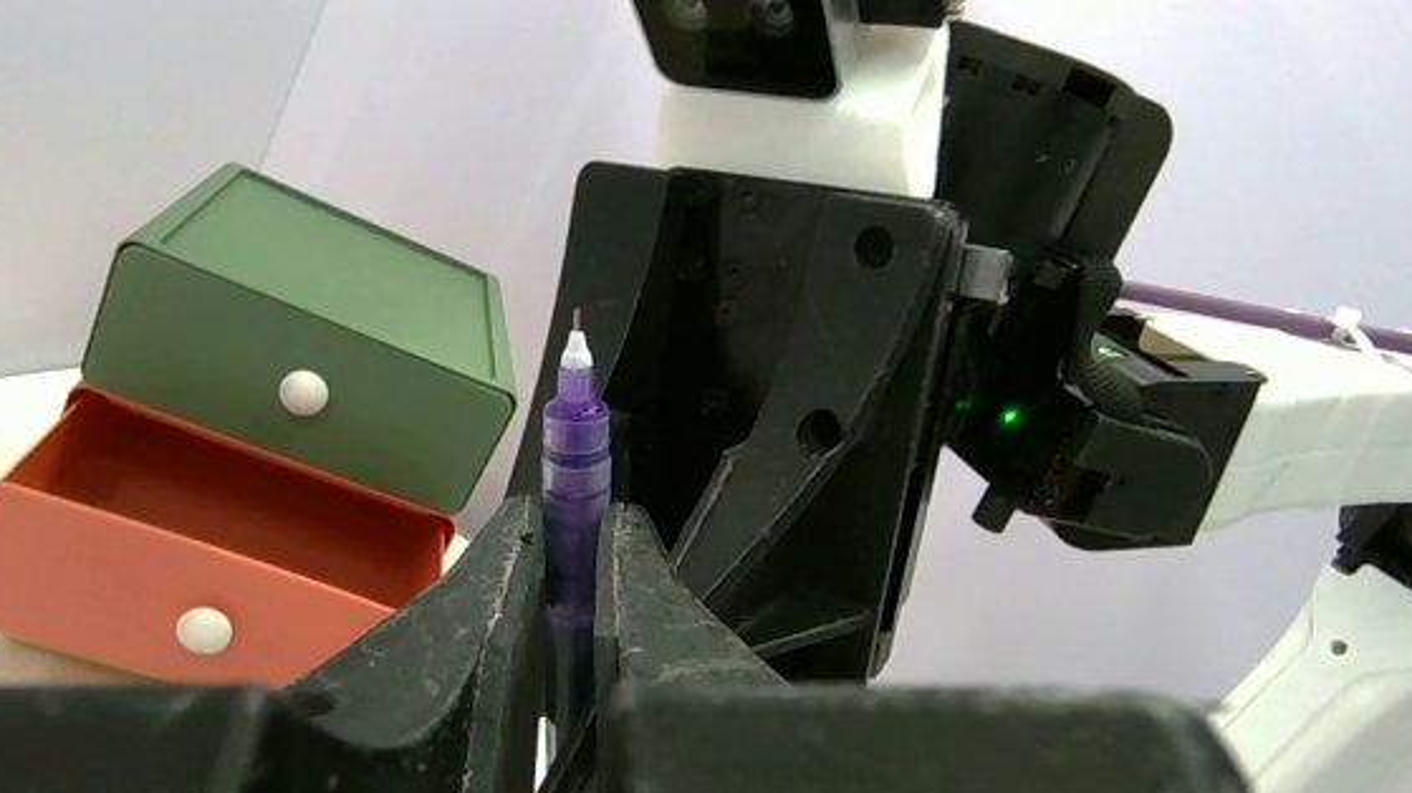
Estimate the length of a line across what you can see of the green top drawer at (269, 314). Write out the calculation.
Physical size ≈ 18.3 cm
Edge pixels: (117, 258), (513, 404)
Size in pixels = √((513 − 117)² + (404 − 258)²) = 422 px
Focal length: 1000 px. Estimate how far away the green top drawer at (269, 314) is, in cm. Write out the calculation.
Depth = focal length × physical size ÷ size in pixels = 1000 × 18.3 ÷ 422 = 43.4 cm
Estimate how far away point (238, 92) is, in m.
0.818
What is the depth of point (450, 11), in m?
0.812
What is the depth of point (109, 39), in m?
0.683
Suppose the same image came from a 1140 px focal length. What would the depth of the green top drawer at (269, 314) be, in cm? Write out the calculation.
Depth = focal length × physical size ÷ size in pixels = 1140 × 18.3 ÷ 422 = 49.4 cm
